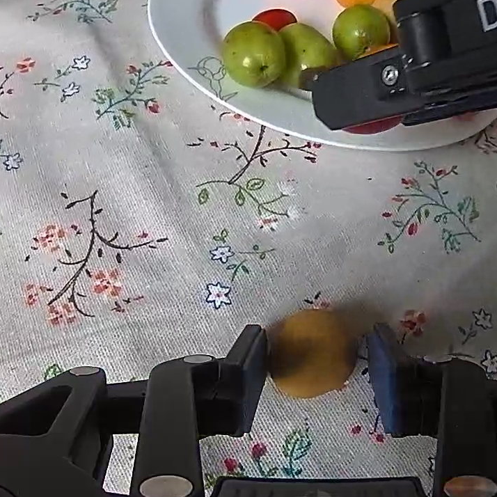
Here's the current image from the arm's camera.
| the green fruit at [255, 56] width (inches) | 1 |
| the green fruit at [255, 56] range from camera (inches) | 8 |
